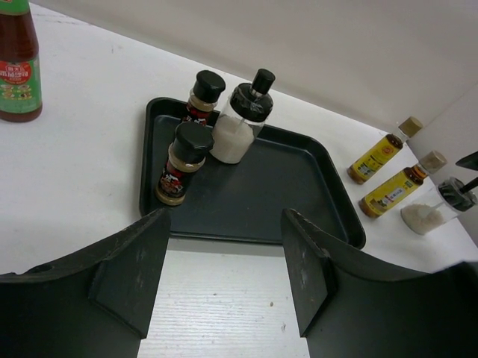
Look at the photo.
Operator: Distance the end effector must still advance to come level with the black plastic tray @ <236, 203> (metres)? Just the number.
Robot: 0.156
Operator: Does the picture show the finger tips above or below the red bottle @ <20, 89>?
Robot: below
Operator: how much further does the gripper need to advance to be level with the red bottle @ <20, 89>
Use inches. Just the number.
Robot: 7.6
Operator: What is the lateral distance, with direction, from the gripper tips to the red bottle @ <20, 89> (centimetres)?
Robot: 22.4 left
